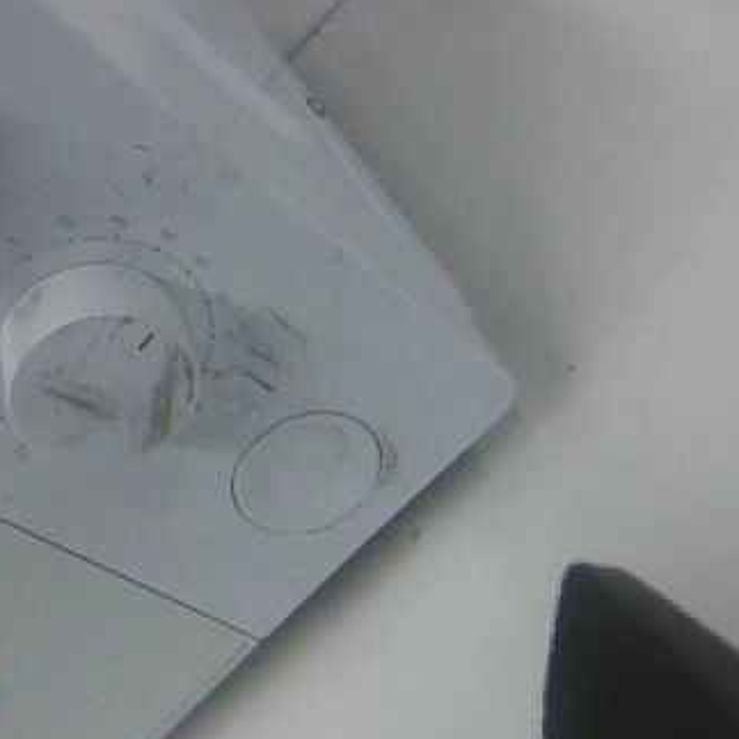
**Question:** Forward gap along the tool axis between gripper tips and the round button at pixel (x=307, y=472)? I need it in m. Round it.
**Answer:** 0.13 m

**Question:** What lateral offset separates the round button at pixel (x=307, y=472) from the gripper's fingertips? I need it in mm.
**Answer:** 20 mm to the right

